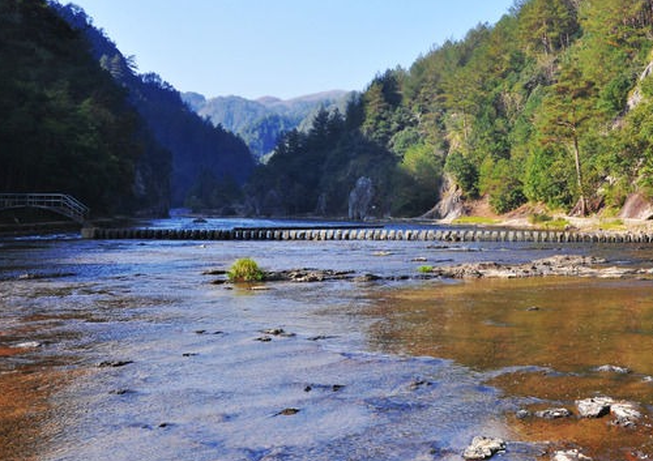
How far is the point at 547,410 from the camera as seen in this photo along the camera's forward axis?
6.59 m

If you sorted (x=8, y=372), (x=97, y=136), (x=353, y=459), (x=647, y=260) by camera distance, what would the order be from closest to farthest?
(x=353, y=459) < (x=8, y=372) < (x=647, y=260) < (x=97, y=136)

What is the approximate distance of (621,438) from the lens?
5784 millimetres

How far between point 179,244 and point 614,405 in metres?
39.0

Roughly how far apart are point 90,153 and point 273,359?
64389 millimetres

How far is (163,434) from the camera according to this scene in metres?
6.00

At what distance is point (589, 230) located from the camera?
189ft

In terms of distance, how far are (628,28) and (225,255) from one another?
69.1 metres

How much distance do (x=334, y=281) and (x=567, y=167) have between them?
61.0 m

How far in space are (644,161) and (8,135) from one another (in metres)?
58.5

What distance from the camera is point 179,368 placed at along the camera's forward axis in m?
8.80

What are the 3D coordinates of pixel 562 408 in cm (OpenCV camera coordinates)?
(252, 190, 669)

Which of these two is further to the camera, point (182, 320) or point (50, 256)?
point (50, 256)

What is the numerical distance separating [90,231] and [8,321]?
3872cm

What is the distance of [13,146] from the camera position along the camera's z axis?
56.6 metres

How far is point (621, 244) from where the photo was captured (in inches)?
1612

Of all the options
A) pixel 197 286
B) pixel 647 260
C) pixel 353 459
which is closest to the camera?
pixel 353 459

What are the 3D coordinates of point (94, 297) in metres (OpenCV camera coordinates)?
(-6.34, 1.82, 17.08)

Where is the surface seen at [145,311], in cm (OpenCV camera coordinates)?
(-420, 188, 1449)

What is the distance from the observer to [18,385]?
25.5 ft

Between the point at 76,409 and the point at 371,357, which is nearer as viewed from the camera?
the point at 76,409

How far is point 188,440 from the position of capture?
5.81 metres

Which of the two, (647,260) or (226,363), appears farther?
(647,260)
